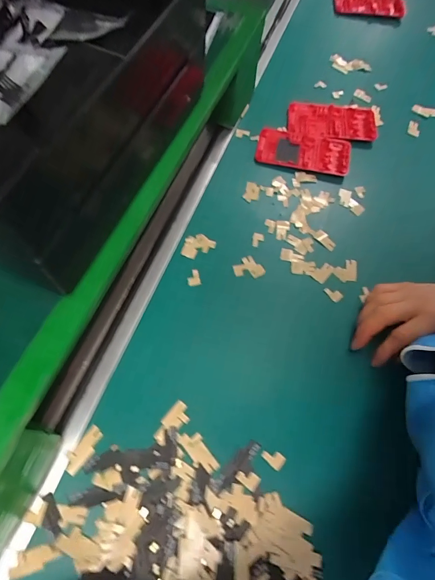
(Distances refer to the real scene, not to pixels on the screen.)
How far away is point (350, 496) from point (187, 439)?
0.155 metres

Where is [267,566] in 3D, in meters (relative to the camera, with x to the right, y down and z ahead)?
(0.040, 0.222, 0.287)

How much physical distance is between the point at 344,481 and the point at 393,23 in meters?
0.719

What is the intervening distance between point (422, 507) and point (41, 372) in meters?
0.297

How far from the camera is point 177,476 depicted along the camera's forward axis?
31.3 cm

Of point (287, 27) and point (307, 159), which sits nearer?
point (307, 159)

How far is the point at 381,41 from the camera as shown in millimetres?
621

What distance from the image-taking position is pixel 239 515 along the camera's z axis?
303mm

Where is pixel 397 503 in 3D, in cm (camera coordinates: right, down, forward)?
(16.1, 19.0, 31.8)

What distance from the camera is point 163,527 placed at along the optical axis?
29.3cm

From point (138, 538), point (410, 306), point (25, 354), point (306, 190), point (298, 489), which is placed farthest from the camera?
point (306, 190)

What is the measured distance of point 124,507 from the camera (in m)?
0.300

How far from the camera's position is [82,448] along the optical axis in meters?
0.318

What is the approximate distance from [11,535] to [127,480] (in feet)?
0.315

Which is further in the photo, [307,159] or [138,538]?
[307,159]

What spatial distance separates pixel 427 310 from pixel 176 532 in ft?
0.984

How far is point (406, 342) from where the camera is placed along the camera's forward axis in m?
0.342

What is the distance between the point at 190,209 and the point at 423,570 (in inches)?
14.91

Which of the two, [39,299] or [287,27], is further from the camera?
[287,27]

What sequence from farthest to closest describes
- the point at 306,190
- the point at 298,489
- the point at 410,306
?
the point at 306,190 > the point at 410,306 > the point at 298,489

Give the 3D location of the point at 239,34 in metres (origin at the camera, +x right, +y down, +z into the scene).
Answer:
(0.025, -0.286, 0.399)

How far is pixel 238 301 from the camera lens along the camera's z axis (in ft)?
1.393

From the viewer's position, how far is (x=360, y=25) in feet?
1.982
